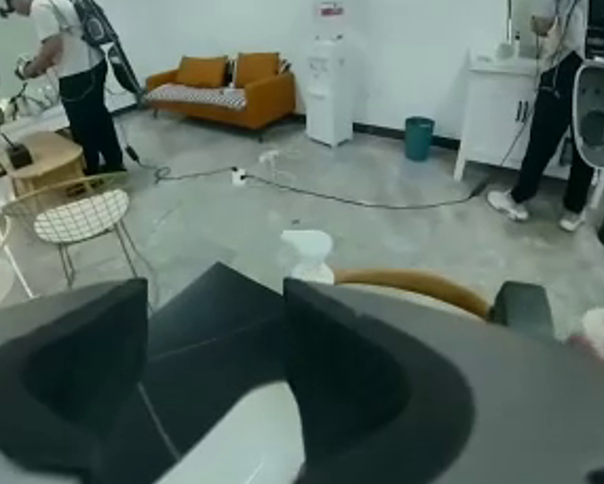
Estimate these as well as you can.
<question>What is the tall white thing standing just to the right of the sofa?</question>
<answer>It is a water dispenser.</answer>
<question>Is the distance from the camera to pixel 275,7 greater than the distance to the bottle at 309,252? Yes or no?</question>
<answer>Yes</answer>
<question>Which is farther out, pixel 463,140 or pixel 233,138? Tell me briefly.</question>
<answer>Pixel 233,138, by depth.</answer>
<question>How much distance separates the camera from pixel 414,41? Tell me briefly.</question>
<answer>210 centimetres from the camera.</answer>
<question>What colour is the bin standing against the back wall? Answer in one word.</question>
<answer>Teal</answer>
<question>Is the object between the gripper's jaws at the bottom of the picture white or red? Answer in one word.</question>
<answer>White</answer>
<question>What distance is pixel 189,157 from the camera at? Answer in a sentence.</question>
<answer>I'd estimate 244 centimetres.</answer>
